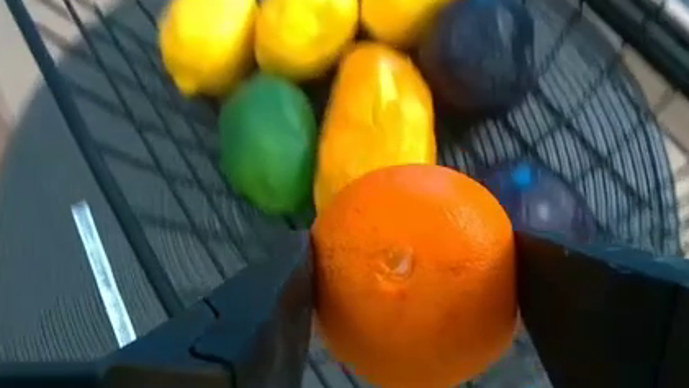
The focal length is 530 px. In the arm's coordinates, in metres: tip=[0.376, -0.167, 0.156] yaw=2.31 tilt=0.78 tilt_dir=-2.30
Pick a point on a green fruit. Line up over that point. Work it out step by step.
Green fruit: pixel (265, 123)
Where the gripper would land: (417, 251)
Error right in the image: about -0.069 m
Error up in the image: about 0.090 m
Image right, in the arm's axes = (cos(yaw), sin(yaw)) = (cos(2.31), sin(2.31)) = (-0.674, 0.739)
Image up, in the arm's axes = (-sin(yaw), cos(yaw)) = (-0.739, -0.674)
Move = error right * image right + error up * image up = -0.069 * (-0.674, 0.739) + 0.090 * (-0.739, -0.674) = (-0.020, -0.112) m
New position = tip + move = (0.376, -0.167) + (-0.020, -0.112) = (0.356, -0.279) m
Length of the move = sqrt((-0.020)^2 + (-0.112)^2) = 0.114 m
Lined up already (within 0.02 m)? 0.114 >= 0.02, so no
